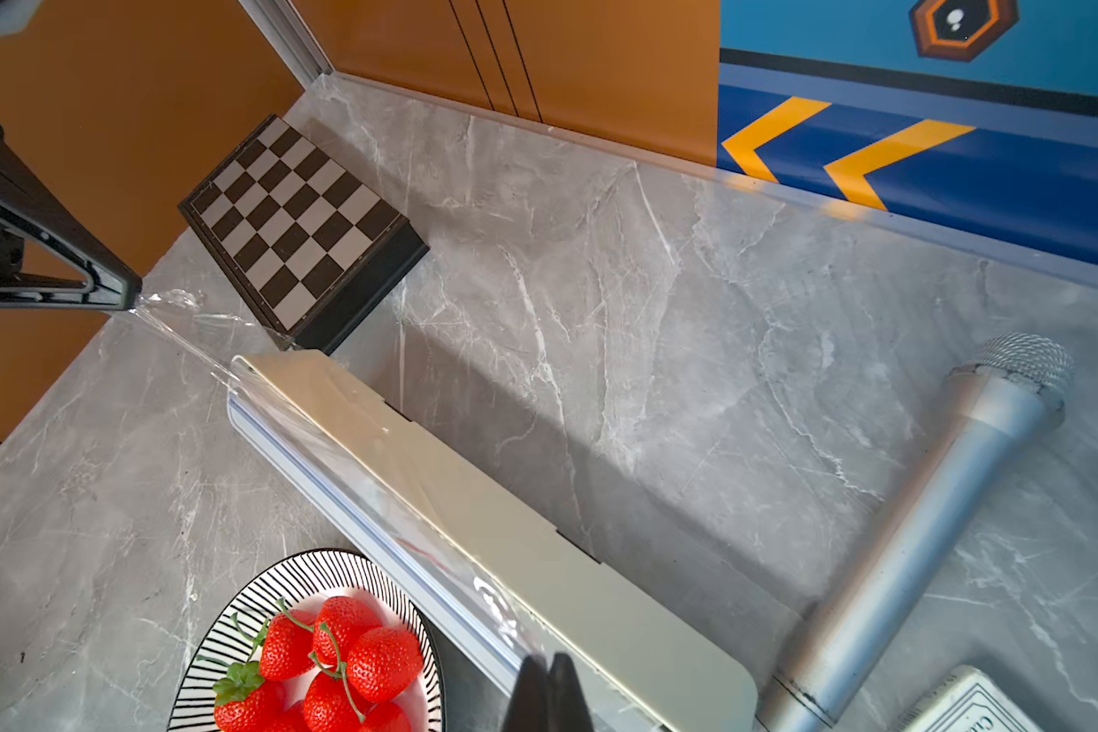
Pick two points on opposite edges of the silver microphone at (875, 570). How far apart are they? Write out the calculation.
Physical size ~ 23.3 cm
Edge pixels: (762, 724), (1048, 340)
Size in the image = sqrt((1048 - 762)**2 + (724 - 340)**2) = 479 px
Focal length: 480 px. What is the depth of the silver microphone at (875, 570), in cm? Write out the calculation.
Distance from the camera = focal length * physical size / size in the image = 480 * 23.3 / 479 = 23.3 cm
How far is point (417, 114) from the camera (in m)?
0.561
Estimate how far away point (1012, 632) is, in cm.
24.0
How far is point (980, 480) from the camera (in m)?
0.239
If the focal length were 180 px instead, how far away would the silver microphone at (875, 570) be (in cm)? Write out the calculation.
Distance from the camera = focal length * physical size / size in the image = 180 * 23.3 / 479 = 8.8 cm
